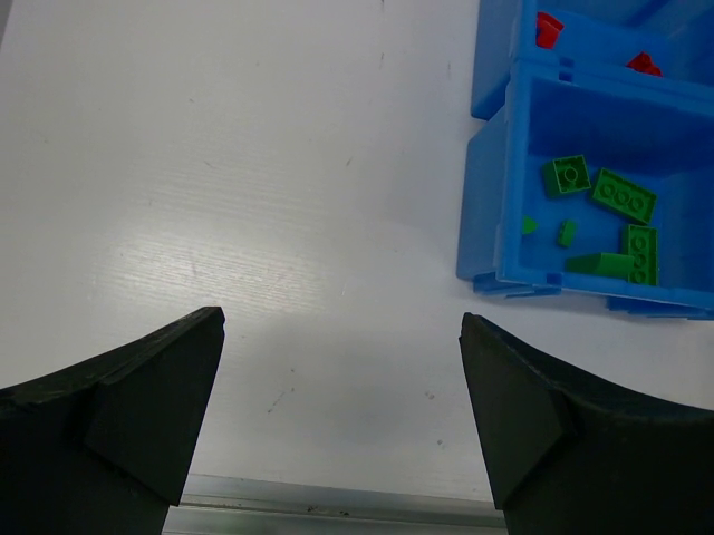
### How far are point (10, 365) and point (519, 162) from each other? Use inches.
about 15.5 in

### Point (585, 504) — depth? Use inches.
about 2.8 in

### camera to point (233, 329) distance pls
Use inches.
about 13.8 in

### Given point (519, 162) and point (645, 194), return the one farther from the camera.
point (645, 194)

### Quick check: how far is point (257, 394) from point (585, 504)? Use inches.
about 12.1 in

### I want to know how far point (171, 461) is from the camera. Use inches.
about 4.4 in

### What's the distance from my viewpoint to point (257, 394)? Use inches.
about 13.8 in

